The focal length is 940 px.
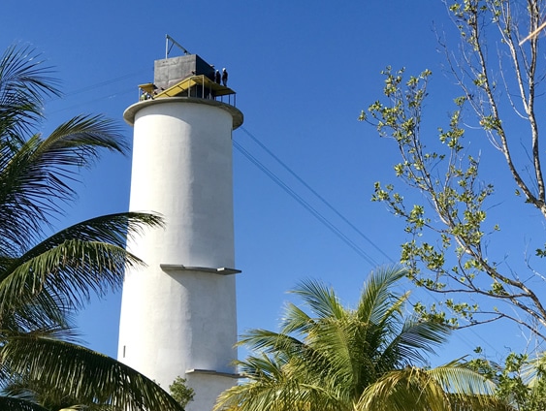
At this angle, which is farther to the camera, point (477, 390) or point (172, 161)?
point (172, 161)

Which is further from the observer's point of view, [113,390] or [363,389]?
[363,389]

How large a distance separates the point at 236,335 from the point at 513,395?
72.9ft

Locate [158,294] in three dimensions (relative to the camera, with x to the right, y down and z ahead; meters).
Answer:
(-3.83, 2.97, 31.43)

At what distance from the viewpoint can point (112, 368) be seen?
12894mm

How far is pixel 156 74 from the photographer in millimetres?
36565

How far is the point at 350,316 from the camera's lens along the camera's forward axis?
17.0m

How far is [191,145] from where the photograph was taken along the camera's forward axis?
3293 cm

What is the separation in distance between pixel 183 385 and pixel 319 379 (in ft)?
44.5

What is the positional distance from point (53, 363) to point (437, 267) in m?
5.42

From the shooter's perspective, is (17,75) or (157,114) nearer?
(17,75)

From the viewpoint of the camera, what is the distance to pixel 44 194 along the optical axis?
14075 mm

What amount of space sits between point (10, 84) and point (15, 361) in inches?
163

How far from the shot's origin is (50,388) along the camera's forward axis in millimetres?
13590

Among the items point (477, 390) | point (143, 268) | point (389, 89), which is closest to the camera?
point (389, 89)

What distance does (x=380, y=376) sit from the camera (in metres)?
16.1

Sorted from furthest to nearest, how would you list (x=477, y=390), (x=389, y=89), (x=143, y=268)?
(x=143, y=268), (x=477, y=390), (x=389, y=89)

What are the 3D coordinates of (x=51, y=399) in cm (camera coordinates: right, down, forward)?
(-528, 464, 2234)

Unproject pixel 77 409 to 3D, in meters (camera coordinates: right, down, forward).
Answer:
(-5.01, 5.22, 23.95)

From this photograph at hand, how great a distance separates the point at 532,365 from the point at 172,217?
20087 mm

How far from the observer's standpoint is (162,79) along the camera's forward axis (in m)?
36.1

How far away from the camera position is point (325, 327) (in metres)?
16.5

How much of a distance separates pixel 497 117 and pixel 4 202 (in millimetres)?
7079
